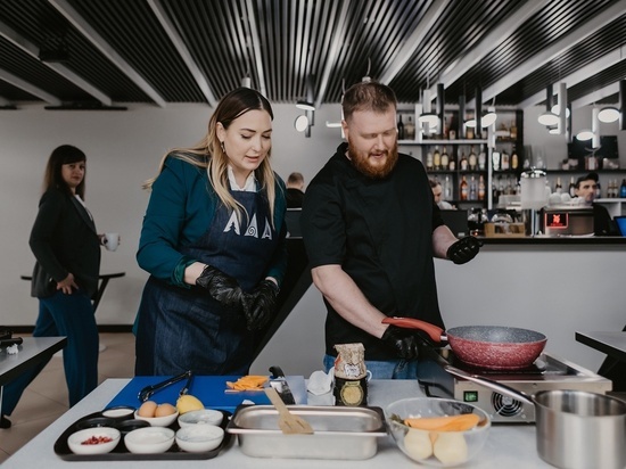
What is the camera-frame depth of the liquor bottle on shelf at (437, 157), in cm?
819.5
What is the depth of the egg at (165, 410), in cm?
126.4
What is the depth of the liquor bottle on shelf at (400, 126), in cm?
811.7
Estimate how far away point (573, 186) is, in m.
8.391
